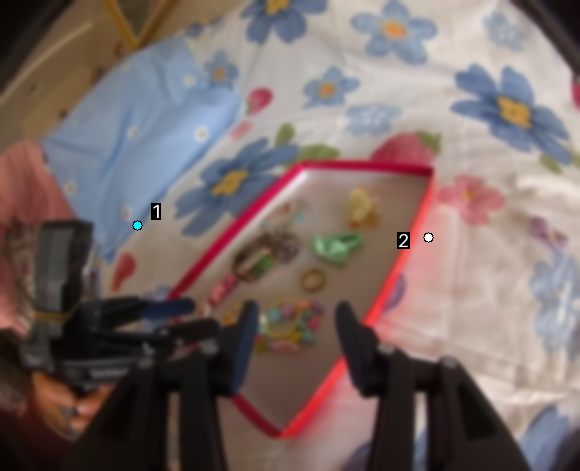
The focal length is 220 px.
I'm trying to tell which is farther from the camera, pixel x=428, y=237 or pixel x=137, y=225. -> pixel x=137, y=225
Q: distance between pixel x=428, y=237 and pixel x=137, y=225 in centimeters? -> approximately 63.6 cm
